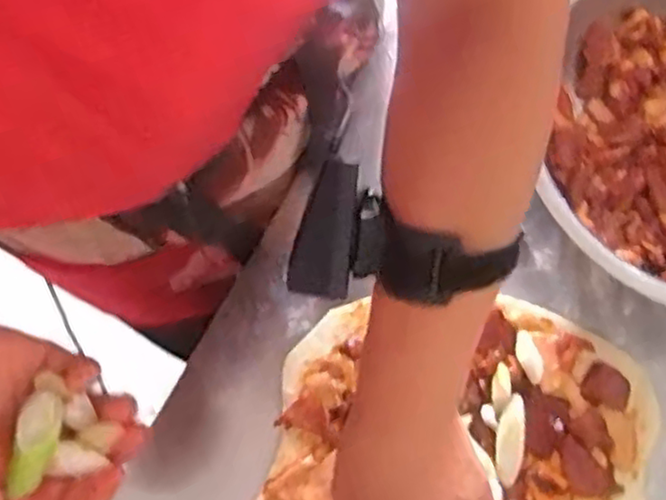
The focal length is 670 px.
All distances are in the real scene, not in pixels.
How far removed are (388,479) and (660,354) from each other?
0.762ft

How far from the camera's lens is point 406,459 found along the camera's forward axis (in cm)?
35.0

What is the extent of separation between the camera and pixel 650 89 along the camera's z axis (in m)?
0.501

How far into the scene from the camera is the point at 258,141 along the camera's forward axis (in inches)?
16.88

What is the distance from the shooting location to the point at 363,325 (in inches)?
18.69

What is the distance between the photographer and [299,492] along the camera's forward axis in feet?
1.470

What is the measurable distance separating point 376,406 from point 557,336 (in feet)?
0.577

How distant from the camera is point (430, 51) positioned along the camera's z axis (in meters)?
0.282

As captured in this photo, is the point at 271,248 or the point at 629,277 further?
the point at 271,248

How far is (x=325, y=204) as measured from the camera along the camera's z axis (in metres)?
0.332

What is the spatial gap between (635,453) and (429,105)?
11.51 inches

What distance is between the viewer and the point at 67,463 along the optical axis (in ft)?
1.201

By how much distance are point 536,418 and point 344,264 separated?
0.672 ft

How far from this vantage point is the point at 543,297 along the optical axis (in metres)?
0.491

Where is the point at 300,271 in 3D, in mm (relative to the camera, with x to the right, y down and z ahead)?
(-14, 9, 343)

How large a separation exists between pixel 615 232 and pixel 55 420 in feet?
1.207

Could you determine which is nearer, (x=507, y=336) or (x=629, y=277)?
(x=629, y=277)

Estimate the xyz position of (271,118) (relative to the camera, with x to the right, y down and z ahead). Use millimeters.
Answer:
(-35, -84, 422)

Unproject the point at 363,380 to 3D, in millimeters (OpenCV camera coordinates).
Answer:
(19, 66, 355)
